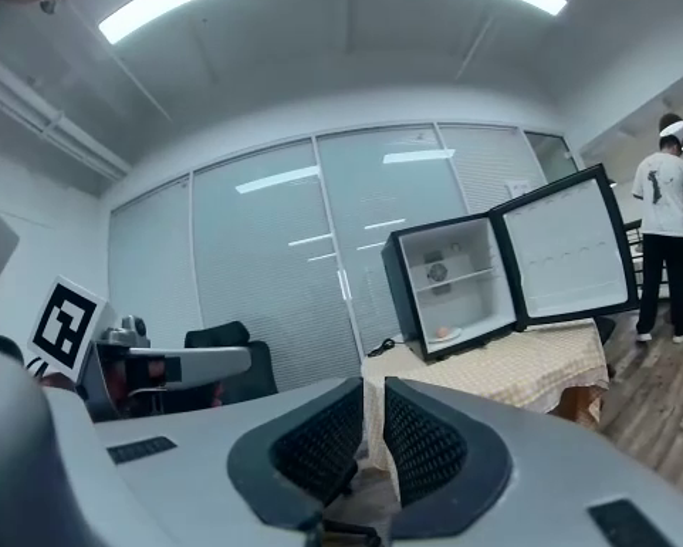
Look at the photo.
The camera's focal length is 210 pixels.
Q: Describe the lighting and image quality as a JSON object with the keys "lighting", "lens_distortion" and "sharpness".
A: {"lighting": "indoor, from bright ceiling lights", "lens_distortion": "strong wide-angle curving", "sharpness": "somewhat soft"}
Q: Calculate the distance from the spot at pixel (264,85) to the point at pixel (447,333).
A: 2.66 m.
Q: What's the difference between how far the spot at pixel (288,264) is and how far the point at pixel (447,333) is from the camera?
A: 0.77 m.
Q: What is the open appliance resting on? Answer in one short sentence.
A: It is resting on a table covered with a checked cloth.
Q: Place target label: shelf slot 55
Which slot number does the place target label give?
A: Slot 55
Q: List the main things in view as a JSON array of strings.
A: ["open mini fridge", "table with checked tablecloth", "black and white square marker", "office chair", "glass partition with blinds", "person in a white top", "ceiling lights", "gripper fingers"]
